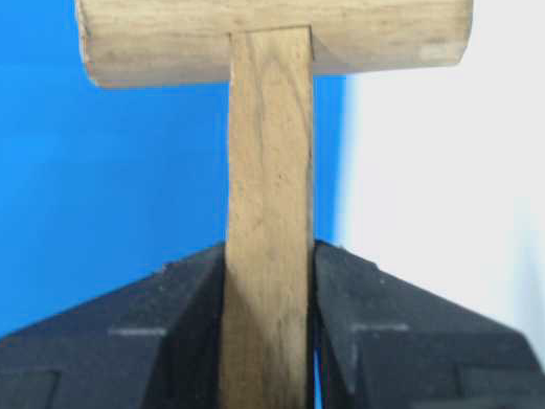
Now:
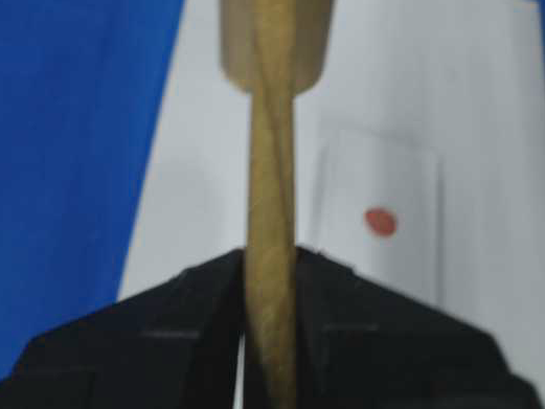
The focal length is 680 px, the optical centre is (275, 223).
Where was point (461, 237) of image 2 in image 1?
out of view
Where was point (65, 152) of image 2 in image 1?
hidden
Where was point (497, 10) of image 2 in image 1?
out of view
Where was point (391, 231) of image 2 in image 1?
out of view
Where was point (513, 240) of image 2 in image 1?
out of view
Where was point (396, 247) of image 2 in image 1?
out of view
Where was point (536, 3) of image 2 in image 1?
out of view
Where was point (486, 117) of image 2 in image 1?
out of view
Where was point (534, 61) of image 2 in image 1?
out of view
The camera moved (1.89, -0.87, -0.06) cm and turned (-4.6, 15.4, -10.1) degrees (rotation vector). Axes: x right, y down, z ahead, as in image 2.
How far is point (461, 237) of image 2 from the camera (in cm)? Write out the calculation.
Match in image 1: out of view, so can't triangulate
Estimated depth ≈ 34.5 cm
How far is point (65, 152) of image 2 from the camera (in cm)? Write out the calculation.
Match in image 1: hidden, so can't triangulate
Estimated depth ≈ 30.6 cm
